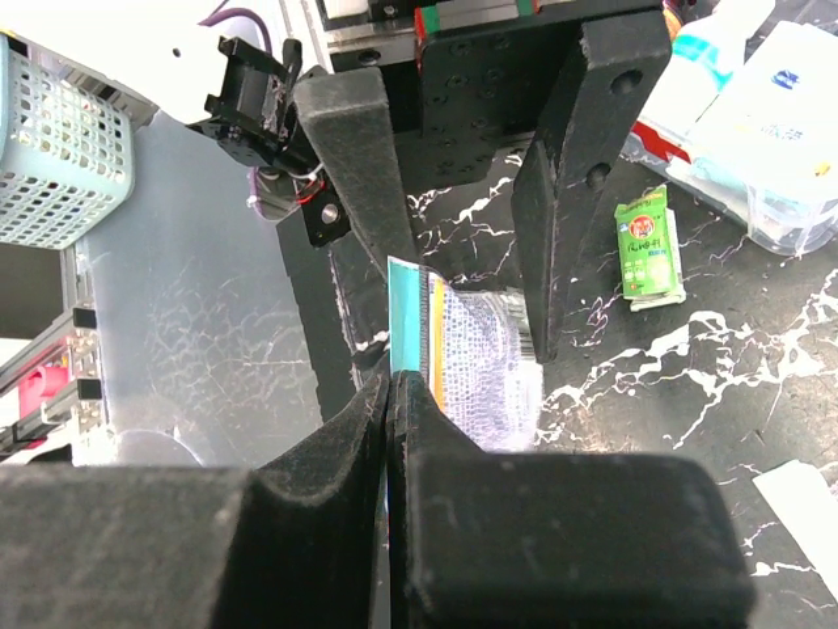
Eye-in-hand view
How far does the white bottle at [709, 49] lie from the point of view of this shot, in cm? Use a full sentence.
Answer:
The distance between the lens and the white bottle at [709, 49] is 30.8 centimeters.
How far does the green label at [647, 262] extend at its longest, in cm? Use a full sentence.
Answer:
From one end to the other, the green label at [647, 262] is roughly 6.3 centimeters.
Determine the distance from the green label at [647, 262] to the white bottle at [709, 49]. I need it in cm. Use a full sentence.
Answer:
The segment joining the green label at [647, 262] and the white bottle at [709, 49] has a length of 13.2 centimeters.
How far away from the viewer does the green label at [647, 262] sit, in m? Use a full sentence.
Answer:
The distance from the camera to the green label at [647, 262] is 0.333 meters.
